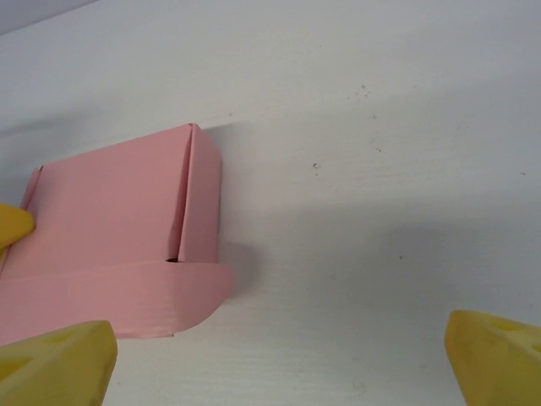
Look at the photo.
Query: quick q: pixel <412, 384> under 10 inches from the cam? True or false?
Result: true
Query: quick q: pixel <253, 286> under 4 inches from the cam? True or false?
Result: false
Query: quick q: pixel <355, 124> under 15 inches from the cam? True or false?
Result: true
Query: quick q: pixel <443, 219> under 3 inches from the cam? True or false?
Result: false
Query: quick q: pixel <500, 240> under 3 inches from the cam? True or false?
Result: false
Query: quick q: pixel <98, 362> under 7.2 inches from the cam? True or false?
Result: true
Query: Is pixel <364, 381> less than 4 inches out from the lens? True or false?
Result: false
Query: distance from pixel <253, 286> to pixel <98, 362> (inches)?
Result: 4.7 inches
